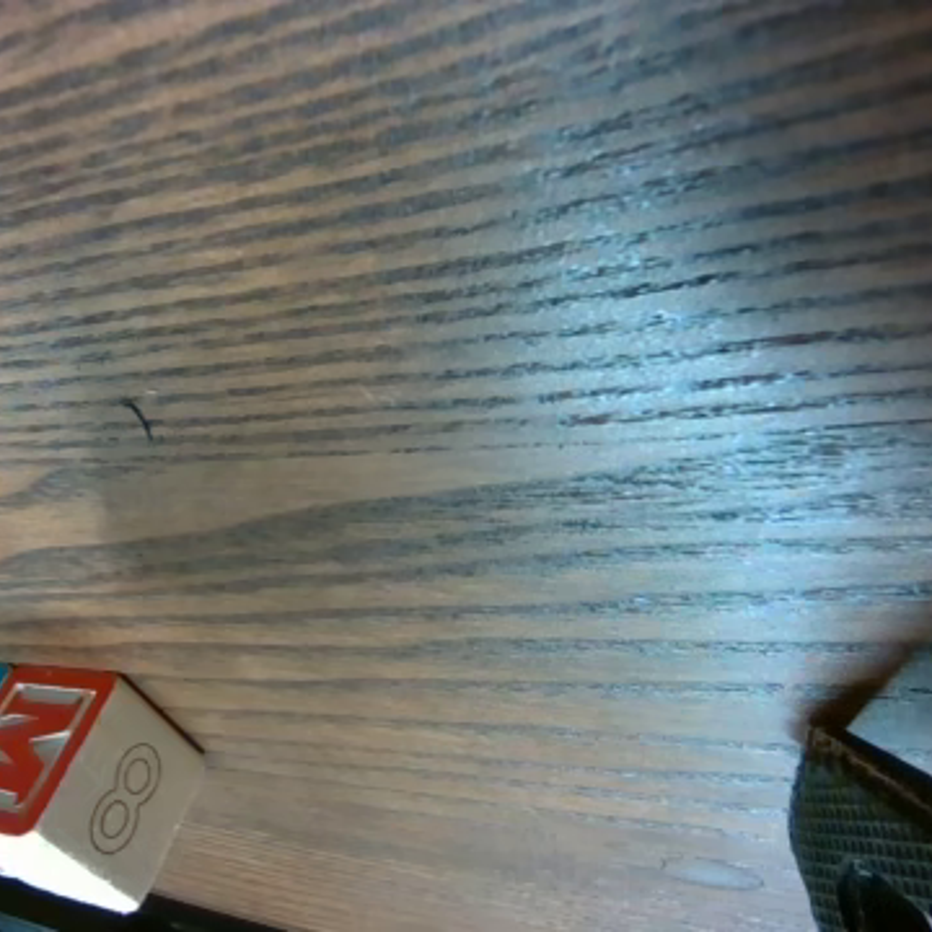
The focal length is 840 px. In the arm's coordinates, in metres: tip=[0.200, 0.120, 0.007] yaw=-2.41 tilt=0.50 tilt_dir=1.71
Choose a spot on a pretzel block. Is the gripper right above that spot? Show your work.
Pretzel block: at (94, 767)
Going straight down, the gripper lands at: (425, 635)
Gap right in the picture ≈ -0.053 m
Gap up in the picture ≈ -0.048 m
Picture right, in the arm's axes = (cos(yaw), sin(yaw)) = (cos(-2.41), sin(-2.41)) = (-0.744, -0.668)
Picture up, in the arm's axes = (-sin(yaw), cos(yaw)) = (0.668, -0.744)
Move = gap right × picture right + gap up × picture up = -0.053 × (-0.744, -0.668) + (-0.048) × (0.668, -0.744) = (0.007, 0.071) m
Target = tip + move = (0.200, 0.120) + (0.007, 0.071) = (0.207, 0.191) m
Distance to move = √(0.007² + 0.071²) = 0.071 m
Lined up (within 0.02 m)? 0.071 ≥ 0.02, so no
